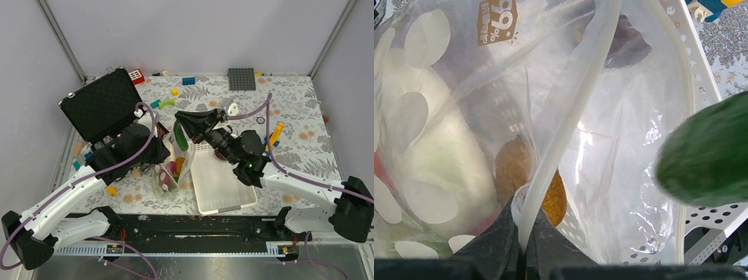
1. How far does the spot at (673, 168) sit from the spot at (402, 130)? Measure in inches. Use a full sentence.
The straight-line distance between the spot at (402, 130) and the spot at (673, 168) is 4.7 inches.
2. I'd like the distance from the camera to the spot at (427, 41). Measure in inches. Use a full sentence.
The range from the camera to the spot at (427, 41) is 6.4 inches.
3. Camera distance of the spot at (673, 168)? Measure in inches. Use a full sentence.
Looking through the camera, the spot at (673, 168) is about 4.0 inches away.
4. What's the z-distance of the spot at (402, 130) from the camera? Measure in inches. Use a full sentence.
From the viewpoint of this photo, the spot at (402, 130) is 6.1 inches away.
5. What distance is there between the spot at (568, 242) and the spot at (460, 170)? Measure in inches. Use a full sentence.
The 3D distance between the spot at (568, 242) and the spot at (460, 170) comes to 2.9 inches.
